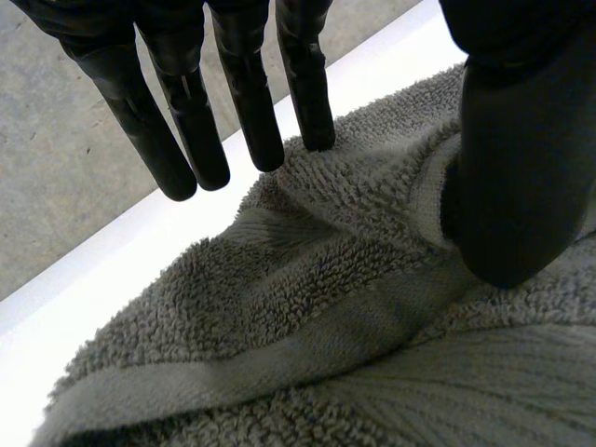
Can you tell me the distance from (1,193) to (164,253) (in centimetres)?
31.9

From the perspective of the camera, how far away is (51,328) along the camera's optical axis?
0.33 meters

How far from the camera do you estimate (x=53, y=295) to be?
40.7cm

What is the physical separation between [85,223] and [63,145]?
11.3cm

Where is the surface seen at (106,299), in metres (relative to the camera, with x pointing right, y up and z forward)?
(-0.169, -0.064, 0.319)

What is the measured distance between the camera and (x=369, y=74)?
0.53m

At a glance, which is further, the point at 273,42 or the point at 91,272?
the point at 273,42

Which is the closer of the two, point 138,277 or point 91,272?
point 138,277

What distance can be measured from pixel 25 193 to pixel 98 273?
216 millimetres

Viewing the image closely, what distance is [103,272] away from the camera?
381mm

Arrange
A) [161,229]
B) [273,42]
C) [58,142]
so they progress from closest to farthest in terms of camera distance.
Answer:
[161,229]
[58,142]
[273,42]

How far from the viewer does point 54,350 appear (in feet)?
0.96

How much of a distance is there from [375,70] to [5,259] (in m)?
0.59

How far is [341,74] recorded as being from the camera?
1.935 ft

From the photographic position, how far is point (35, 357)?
0.984 feet

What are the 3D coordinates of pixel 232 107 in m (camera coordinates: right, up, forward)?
(-0.110, 0.198, 0.606)

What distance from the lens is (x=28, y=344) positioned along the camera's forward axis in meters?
0.33

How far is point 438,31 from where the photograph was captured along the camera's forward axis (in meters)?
0.55

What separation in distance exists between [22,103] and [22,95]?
0.034ft

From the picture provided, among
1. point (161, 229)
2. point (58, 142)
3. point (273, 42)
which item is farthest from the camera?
point (273, 42)

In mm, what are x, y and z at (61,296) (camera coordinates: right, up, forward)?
(-254, -75, 389)

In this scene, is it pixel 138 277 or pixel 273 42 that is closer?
pixel 138 277

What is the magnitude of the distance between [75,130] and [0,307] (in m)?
0.26
